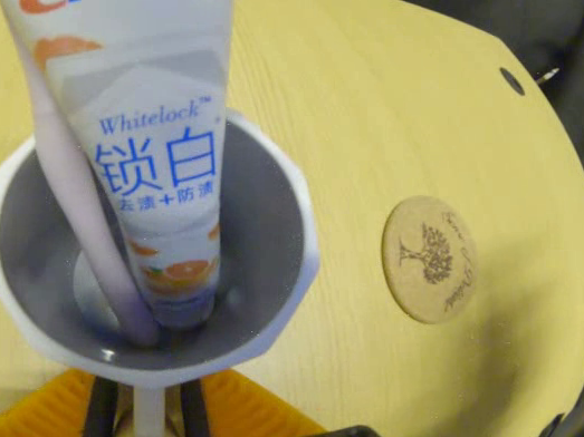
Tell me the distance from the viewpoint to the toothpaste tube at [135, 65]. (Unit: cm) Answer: Roughly 4.9 cm.
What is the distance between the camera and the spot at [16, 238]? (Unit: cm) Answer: Roughly 6.8 cm.
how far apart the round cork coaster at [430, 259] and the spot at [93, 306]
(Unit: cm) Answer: Roughly 21.0 cm.
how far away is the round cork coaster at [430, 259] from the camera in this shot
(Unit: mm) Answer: Roughly 237 mm.
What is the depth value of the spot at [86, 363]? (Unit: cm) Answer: Roughly 6.3 cm.
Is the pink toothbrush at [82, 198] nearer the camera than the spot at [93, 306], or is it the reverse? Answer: The pink toothbrush at [82, 198].
